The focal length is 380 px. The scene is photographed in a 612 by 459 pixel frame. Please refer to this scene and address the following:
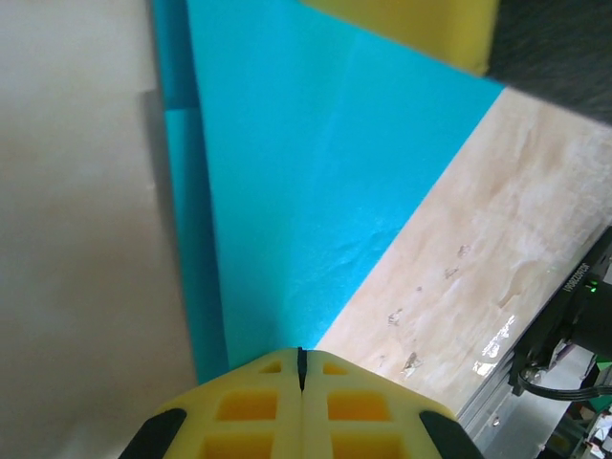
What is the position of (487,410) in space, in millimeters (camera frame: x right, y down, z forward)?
(151, 143, 299)

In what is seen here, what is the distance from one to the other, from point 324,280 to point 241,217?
35mm

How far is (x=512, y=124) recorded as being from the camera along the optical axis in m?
0.15

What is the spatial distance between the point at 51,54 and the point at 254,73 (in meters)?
0.03

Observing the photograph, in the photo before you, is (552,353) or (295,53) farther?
(552,353)

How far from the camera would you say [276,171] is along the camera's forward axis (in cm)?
8.0

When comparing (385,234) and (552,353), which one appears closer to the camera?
(385,234)

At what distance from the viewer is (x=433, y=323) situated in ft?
0.55

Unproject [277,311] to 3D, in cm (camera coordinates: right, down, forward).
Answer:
(-0.6, 2.0, 9.5)

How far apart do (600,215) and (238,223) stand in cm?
36.8

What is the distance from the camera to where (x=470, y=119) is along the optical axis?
0.12 meters

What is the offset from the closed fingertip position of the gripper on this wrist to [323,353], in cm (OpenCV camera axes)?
(0.5, -0.6, -0.7)

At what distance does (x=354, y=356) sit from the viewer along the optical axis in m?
0.13

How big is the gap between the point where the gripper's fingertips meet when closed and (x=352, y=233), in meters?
0.04

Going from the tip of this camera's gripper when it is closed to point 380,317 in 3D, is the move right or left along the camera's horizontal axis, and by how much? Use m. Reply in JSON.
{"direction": "right", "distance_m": 0.028}

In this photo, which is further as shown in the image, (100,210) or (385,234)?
(385,234)

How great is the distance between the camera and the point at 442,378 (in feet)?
0.67

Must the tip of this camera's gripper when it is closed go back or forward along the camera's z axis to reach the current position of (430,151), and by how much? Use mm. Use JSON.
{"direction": "forward", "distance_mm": 22}

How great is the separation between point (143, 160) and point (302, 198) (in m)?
0.04

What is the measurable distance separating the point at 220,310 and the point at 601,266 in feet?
1.37

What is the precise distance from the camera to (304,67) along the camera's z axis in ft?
0.25

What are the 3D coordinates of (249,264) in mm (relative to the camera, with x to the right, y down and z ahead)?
(-11, 7, 84)

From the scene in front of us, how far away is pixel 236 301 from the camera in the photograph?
0.278 ft

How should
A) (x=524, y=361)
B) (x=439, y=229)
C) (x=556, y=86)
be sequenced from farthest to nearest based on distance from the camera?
(x=524, y=361) → (x=439, y=229) → (x=556, y=86)

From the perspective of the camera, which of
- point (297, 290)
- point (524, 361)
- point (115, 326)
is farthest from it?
point (524, 361)

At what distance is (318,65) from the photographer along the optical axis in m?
0.08

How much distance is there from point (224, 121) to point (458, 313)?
0.522 ft
